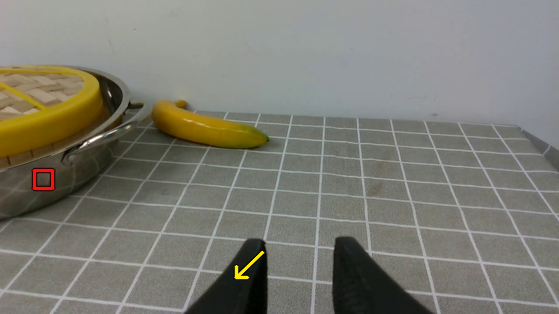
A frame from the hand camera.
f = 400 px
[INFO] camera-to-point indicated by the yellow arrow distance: 91 millimeters
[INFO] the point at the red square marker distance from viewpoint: 363 millimeters
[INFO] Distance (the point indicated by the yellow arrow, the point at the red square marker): 344 millimeters
